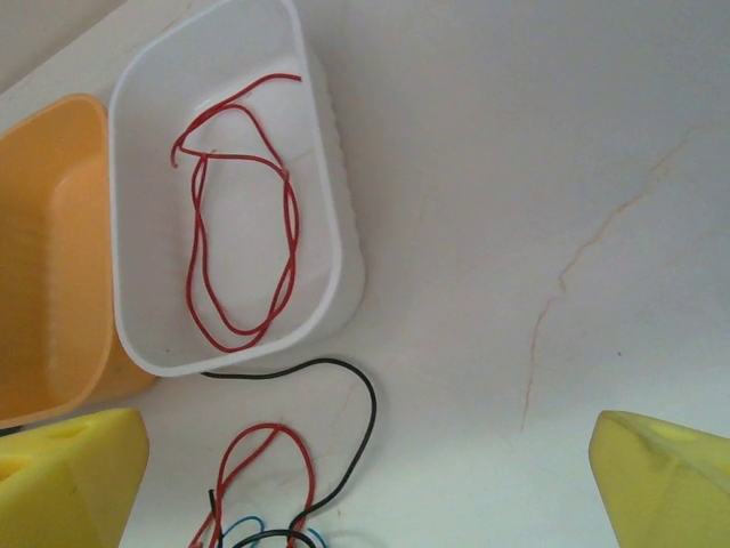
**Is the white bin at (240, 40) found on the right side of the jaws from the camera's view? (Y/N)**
N

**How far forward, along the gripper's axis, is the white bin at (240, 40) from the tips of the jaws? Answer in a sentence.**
In the gripper's forward direction, the gap from the tips to the white bin at (240, 40) measures 303 mm.

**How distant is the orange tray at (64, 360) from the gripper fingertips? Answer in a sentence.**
The distance from the fingertips to the orange tray at (64, 360) is 394 mm.

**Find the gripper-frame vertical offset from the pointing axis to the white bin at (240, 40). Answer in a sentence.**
Relative to where the jaws point in the wrist view, the white bin at (240, 40) is 79 mm up.

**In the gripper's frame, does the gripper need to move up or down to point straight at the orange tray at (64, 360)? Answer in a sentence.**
In the gripper's frame, the vertical direction toward the orange tray at (64, 360) is down.

